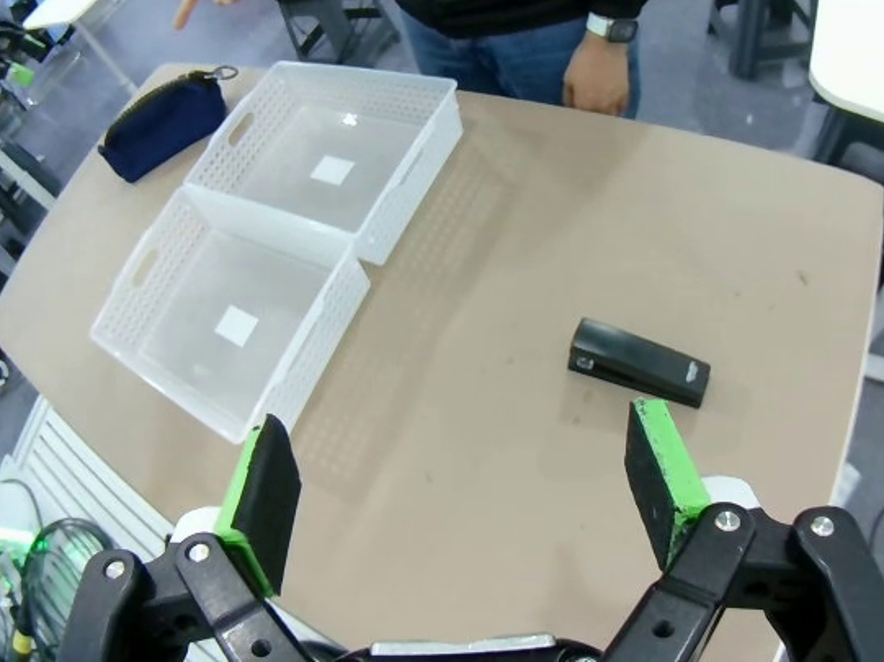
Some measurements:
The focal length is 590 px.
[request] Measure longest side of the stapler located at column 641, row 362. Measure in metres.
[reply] Around 0.112 metres long.
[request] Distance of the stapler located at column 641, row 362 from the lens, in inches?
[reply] Roughly 17.8 inches.
